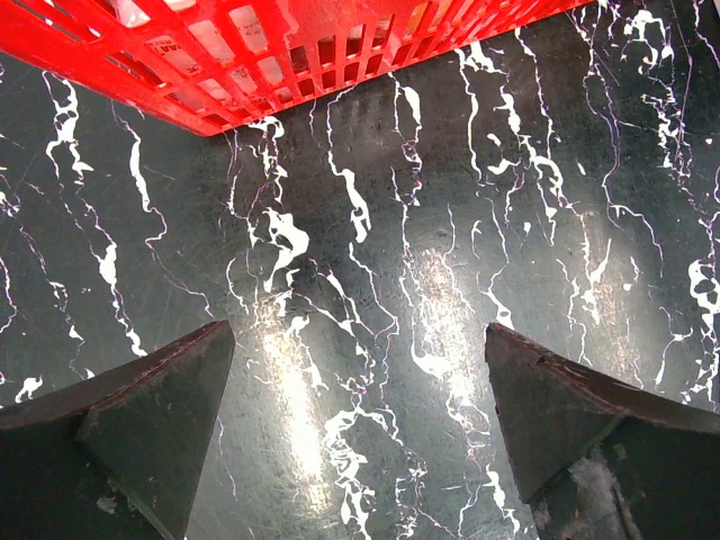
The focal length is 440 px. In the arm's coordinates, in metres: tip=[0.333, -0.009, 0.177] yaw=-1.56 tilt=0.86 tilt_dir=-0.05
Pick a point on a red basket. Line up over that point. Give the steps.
Red basket: pixel (210, 66)
Spot straight below the gripper: (343, 299)
Error right in the image: about -0.060 m
Error up in the image: about 0.106 m
Image right, in the arm's axes = (cos(yaw), sin(yaw)) = (cos(-1.56), sin(-1.56)) = (0.011, -1.000)
Image up, in the arm's axes = (-sin(yaw), cos(yaw)) = (1.000, 0.011)
Move = error right * image right + error up * image up = -0.060 * (0.011, -1.000) + 0.106 * (1.000, 0.011) = (0.105, 0.061) m
New position = tip + move = (0.333, -0.009) + (0.105, 0.061) = (0.438, 0.052) m
Distance to move = sqrt(0.105^2 + 0.061^2) = 0.121 m
Lined up already (within 0.02 m)? 0.121 >= 0.02, so no
